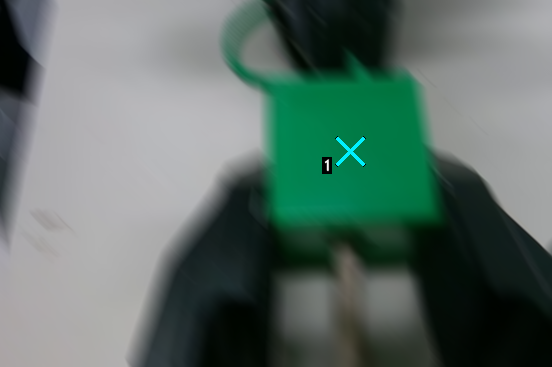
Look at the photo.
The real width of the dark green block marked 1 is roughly 2.8 cm.
